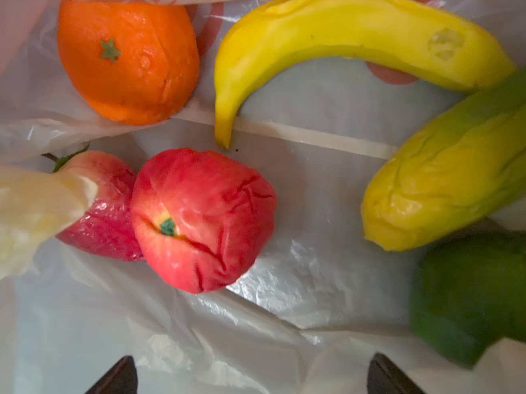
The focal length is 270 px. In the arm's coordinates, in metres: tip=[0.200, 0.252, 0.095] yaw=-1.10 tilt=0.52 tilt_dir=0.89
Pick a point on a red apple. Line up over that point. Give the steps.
Red apple: at (201, 222)
Spot straight below the gripper: (274, 302)
Offset right in the image ≈ -0.023 m
Offset up in the image ≈ 0.049 m
Image right, in the arm's axes = (cos(yaw), sin(yaw)) = (cos(-1.10), sin(-1.10)) = (0.454, -0.891)
Image up, in the arm's axes = (-sin(yaw), cos(yaw)) = (0.891, 0.454)
Move = offset right × image right + offset up × image up = -0.023 × (0.454, -0.891) + 0.049 × (0.891, 0.454) = (0.033, 0.043) m
Target = tip + move = (0.200, 0.252) + (0.033, 0.043) = (0.233, 0.295) m
Distance to move = √(0.033² + 0.043²) = 0.054 m
Lined up to begin with (within 0.02 m)? 0.054 ≥ 0.02, so no
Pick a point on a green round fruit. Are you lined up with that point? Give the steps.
Green round fruit: at (473, 292)
Spot straight below the gripper: (274, 302)
Offset right in the image ≈ 0.091 m
Offset up in the image ≈ 0.020 m
Image right, in the arm's axes = (cos(yaw), sin(yaw)) = (cos(-1.10), sin(-1.10)) = (0.454, -0.891)
Image up, in the arm's axes = (-sin(yaw), cos(yaw)) = (0.891, 0.454)
Move = offset right × image right + offset up × image up = 0.091 × (0.454, -0.891) + 0.020 × (0.891, 0.454) = (0.059, -0.072) m
Target = tip + move = (0.200, 0.252) + (0.059, -0.072) = (0.259, 0.180) m
Distance to move = √(0.059² + (-0.072)²) = 0.093 m
Lined up (within 0.02 m)? 0.093 ≥ 0.02, so no
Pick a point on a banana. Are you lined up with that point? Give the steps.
Banana: at (348, 34)
Spot straight below the gripper: (274, 302)
Offset right in the image ≈ 0.043 m
Offset up in the image ≈ 0.140 m
Image right, in the arm's axes = (cos(yaw), sin(yaw)) = (cos(-1.10), sin(-1.10)) = (0.454, -0.891)
Image up, in the arm's axes = (-sin(yaw), cos(yaw)) = (0.891, 0.454)
Move = offset right × image right + offset up × image up = 0.043 × (0.454, -0.891) + 0.140 × (0.891, 0.454) = (0.144, 0.025) m
Target = tip + move = (0.200, 0.252) + (0.144, 0.025) = (0.344, 0.277) m
Distance to move = √(0.144² + 0.025²) = 0.146 m
Lined up (within 0.02 m)? 0.146 ≥ 0.02, so no
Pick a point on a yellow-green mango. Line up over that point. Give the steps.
Yellow-green mango: at (451, 172)
Spot straight below the gripper: (274, 302)
Offset right in the image ≈ 0.083 m
Offset up in the image ≈ 0.068 m
Image right, in the arm's axes = (cos(yaw), sin(yaw)) = (cos(-1.10), sin(-1.10)) = (0.454, -0.891)
Image up, in the arm's axes = (-sin(yaw), cos(yaw)) = (0.891, 0.454)
Move = offset right × image right + offset up × image up = 0.083 × (0.454, -0.891) + 0.068 × (0.891, 0.454) = (0.098, -0.043) m
Target = tip + move = (0.200, 0.252) + (0.098, -0.043) = (0.298, 0.209) m
Distance to move = √(0.098² + (-0.043)²) = 0.107 m
Lined up to begin with (within 0.02 m)? 0.107 ≥ 0.02, so no
